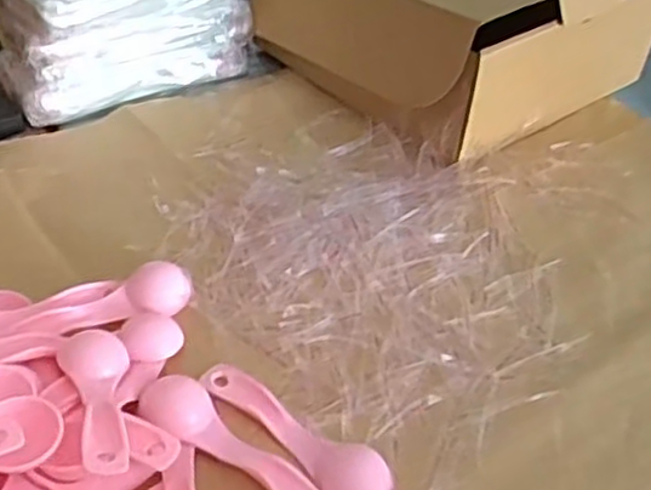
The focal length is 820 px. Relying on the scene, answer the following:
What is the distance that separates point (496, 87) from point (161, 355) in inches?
12.04

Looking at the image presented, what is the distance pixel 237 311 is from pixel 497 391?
150 mm

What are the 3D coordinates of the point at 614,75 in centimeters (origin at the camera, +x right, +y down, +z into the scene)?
(24.9, -14.7, 71.2)

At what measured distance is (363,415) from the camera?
43.2 cm

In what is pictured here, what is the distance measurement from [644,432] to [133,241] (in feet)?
1.037

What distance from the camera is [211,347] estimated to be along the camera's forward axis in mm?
458

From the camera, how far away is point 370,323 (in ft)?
1.579

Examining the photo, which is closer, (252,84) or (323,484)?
(323,484)

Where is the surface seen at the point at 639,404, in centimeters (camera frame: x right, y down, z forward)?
(16.7, 8.4, 44.9)

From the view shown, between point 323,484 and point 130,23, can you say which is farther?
point 130,23

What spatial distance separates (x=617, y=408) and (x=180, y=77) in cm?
43.0

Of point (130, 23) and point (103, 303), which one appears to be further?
point (130, 23)

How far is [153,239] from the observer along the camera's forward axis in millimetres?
523

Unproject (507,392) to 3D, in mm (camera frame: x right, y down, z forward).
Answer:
(98, 79, 450)

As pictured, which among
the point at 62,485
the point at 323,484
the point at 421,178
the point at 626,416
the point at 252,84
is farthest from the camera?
the point at 252,84

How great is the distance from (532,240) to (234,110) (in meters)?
0.265

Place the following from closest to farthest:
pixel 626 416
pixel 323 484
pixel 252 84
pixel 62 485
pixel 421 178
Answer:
pixel 62 485 < pixel 323 484 < pixel 626 416 < pixel 421 178 < pixel 252 84

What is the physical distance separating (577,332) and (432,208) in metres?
0.131

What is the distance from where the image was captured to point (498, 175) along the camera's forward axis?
0.604 meters

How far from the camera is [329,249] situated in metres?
0.522

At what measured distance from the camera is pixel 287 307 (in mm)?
479

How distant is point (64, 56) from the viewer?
637 millimetres

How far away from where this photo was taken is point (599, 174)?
2.032ft
